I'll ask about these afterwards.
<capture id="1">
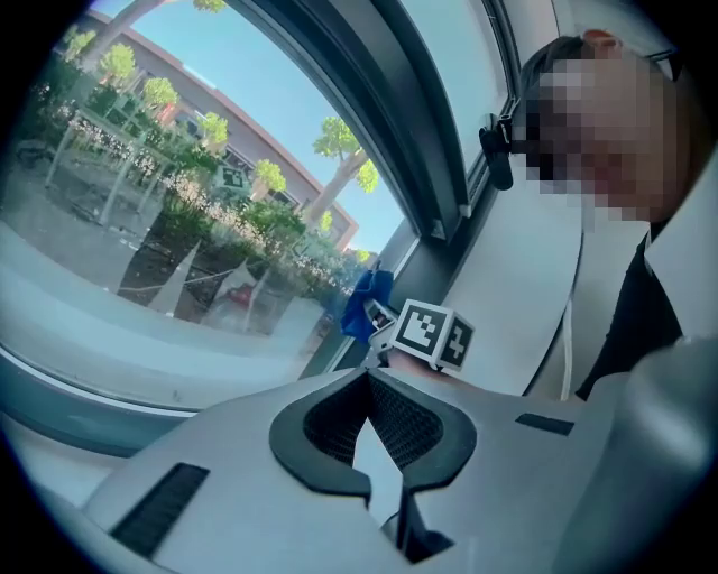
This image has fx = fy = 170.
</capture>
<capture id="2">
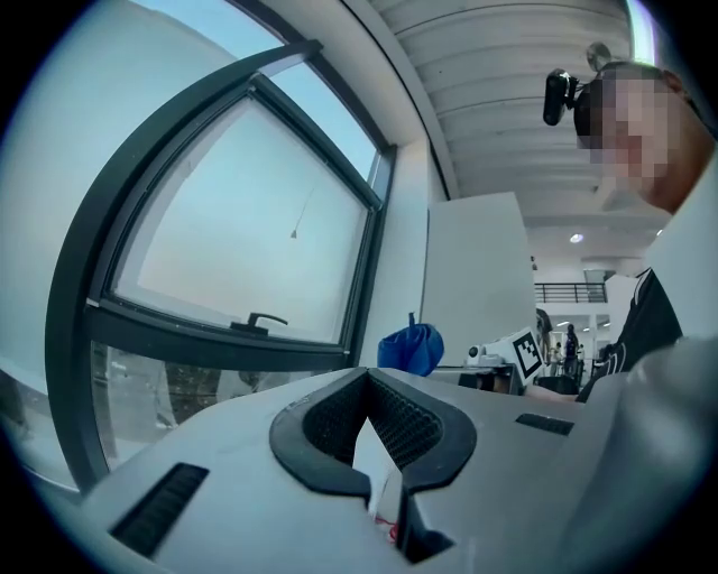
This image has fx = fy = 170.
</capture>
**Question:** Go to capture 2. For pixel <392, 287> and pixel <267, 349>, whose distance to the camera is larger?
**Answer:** Pixel <392, 287>, I'd say.

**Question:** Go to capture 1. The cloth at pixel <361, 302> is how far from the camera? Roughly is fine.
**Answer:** Roughly 13 inches.

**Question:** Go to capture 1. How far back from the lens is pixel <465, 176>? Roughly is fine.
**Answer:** 10 inches from the camera.

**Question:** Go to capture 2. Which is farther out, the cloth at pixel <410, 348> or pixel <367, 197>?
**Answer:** Pixel <367, 197> is further away.

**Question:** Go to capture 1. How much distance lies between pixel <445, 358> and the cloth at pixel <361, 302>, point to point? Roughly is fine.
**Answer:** The distance is about 7 inches.

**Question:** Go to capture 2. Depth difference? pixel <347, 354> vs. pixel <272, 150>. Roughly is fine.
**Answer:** The gap is 10 inches.

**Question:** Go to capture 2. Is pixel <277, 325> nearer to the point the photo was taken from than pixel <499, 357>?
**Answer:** No

